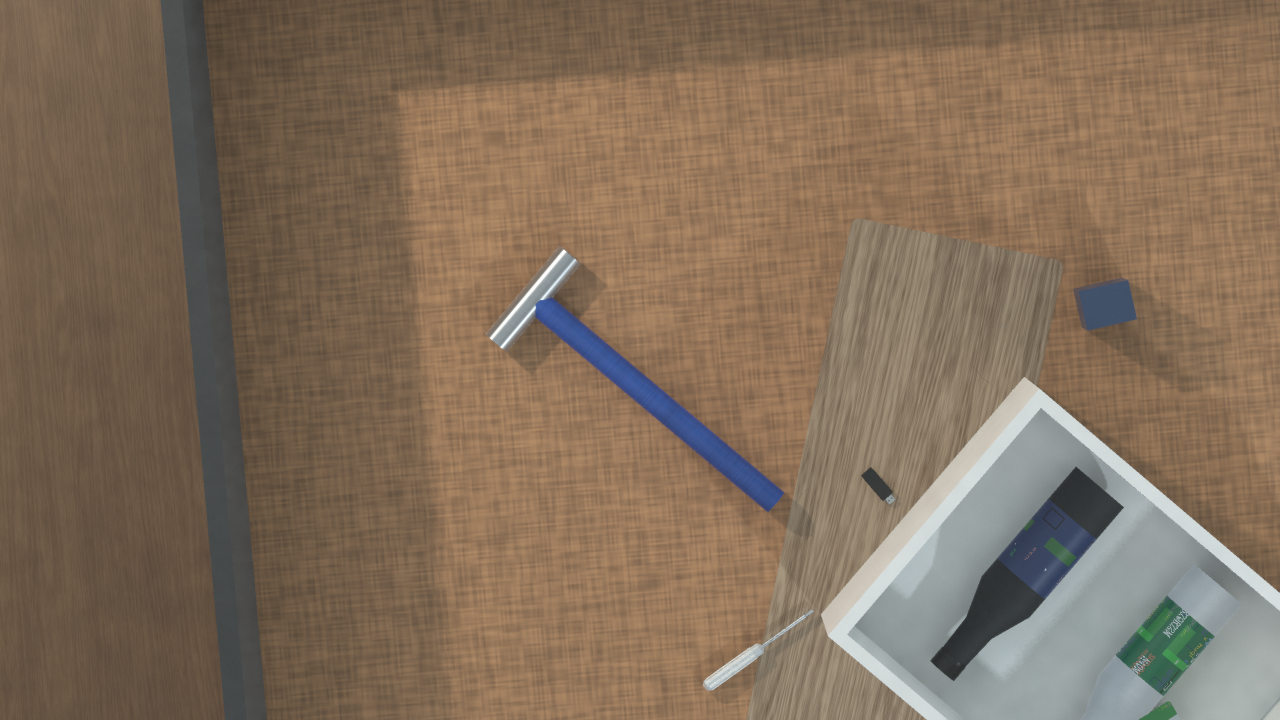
- Checking: how far is the plug seen at [878, 485] from my camera right now? [feet] Tell me briefly.
- From the viewpoint of this photo, the plug seen at [878, 485] is 14.1ft away.
- Checking: how far is the hammer seen at [623, 373] from my camera right now? [feet] Tell me briefly.
- From the viewpoint of this photo, the hammer seen at [623, 373] is 14.0ft away.
- What's the range from the camera to the screwdriver seen at [745, 658]? [feet] Tell me briefly.
- The estimated depth of the screwdriver seen at [745, 658] from the camera is 14.1ft.
